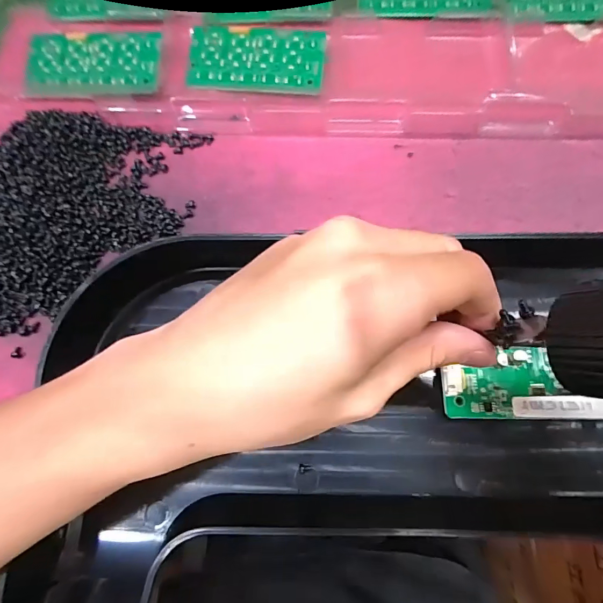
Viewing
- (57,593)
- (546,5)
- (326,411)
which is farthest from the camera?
(546,5)

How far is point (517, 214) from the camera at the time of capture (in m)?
0.251

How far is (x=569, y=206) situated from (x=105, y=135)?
298mm

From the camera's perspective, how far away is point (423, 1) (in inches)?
11.65

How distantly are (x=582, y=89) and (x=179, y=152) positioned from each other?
0.274 metres

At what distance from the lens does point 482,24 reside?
29.2 centimetres

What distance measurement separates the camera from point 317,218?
25.1cm

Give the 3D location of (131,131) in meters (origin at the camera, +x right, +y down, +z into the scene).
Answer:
(-0.112, -0.112, 0.267)

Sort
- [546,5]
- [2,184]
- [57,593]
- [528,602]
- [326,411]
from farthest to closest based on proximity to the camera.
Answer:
[528,602], [546,5], [2,184], [57,593], [326,411]

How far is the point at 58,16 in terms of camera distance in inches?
11.68

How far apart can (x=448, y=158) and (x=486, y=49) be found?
97 millimetres

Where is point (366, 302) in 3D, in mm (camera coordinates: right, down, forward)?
(18, 0, 110)

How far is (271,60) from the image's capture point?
27.7 cm

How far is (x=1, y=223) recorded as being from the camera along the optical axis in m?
0.236

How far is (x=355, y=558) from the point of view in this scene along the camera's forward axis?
1.116 ft

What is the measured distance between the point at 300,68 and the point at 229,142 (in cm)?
7.1

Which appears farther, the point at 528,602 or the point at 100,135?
the point at 528,602

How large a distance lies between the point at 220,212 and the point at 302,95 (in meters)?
0.098

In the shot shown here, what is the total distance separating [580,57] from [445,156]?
130mm

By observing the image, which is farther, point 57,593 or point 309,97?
point 309,97

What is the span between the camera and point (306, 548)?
0.339 metres

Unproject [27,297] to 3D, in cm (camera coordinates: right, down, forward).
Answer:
(-15.9, -0.2, 23.5)
